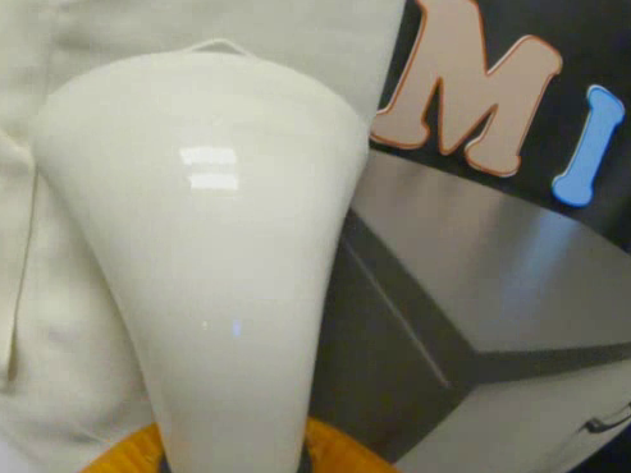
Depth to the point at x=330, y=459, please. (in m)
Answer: 0.102 meters
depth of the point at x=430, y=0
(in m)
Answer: 0.494 meters
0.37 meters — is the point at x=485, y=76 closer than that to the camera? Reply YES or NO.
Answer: NO
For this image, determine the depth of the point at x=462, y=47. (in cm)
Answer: 54.4 centimeters
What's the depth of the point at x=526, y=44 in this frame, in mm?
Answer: 564 millimeters
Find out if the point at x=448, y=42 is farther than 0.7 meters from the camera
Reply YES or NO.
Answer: NO
